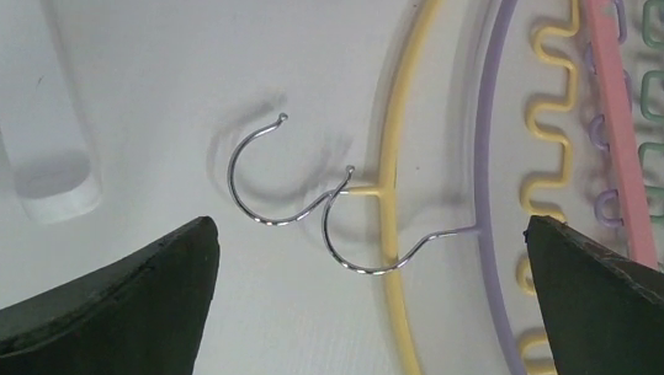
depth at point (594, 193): 0.32 metres
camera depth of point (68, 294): 0.10 metres
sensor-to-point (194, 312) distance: 0.13 metres
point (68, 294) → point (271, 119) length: 0.19 metres
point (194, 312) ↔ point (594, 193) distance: 0.28 metres
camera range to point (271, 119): 0.27 metres
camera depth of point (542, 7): 0.31 metres
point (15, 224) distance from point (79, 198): 0.04 metres
